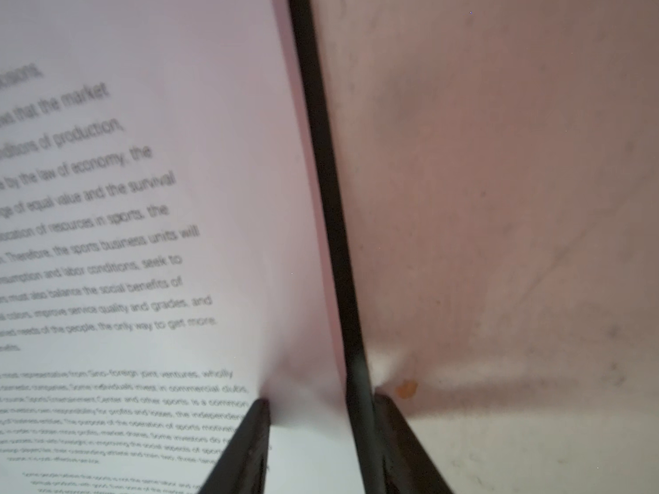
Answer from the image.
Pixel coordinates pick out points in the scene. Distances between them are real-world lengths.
Measured point to point, the spot at [40, 106] and the spot at [165, 310] are 55mm apart.
Measured point to point, the spot at [459, 463] and the spot at [606, 28] are 107mm apart.
Measured point to point, the spot at [334, 476] and the spot at [221, 216] are 94mm apart.
Of the spot at [221, 216] and the spot at [459, 463], the one nearer the lens is the spot at [221, 216].
In camera coordinates, the spot at [20, 165] has a depth of 71mm.
